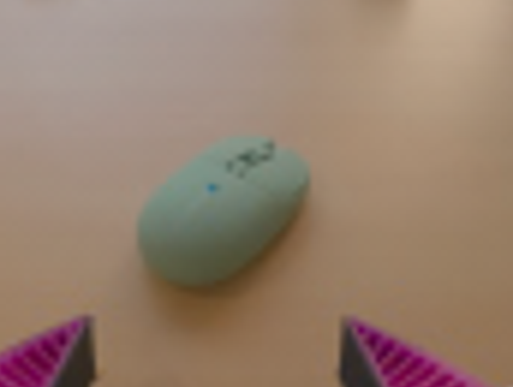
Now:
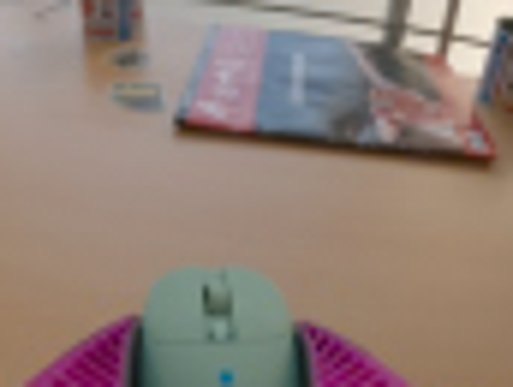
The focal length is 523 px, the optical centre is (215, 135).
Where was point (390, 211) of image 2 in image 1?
[282, 17]
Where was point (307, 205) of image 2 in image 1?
[209, 18]
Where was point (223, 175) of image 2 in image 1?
[138, 9]
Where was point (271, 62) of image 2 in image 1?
out of view
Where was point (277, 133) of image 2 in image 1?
out of view
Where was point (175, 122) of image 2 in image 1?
out of view
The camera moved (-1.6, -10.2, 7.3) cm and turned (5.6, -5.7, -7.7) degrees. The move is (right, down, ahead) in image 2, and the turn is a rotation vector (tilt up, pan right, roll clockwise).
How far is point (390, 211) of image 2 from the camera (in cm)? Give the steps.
Same point in image 1: (282, 17)
Lens distortion: too large to triangulate
Depth by eye: about 36.1 cm
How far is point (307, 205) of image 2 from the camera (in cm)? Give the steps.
Same point in image 1: (209, 18)
Lens distortion: small
Without the rotation = (209, 18) rotated by (-5.6, 5.7, 7.7) degrees = (273, 74)
Shift in y = 74 - 205 = -131 px
Pixels from centre = 74 - 135 = -61 px
Depth = (focal length * move down - pixels from centre * move ahead) / shift = (523 * (-10.2) - (-61) * 7.3) / (-131) = (-5334.6 - (-445.3)) / (-131) = -4889.3 / (-131) = 37.3 cm
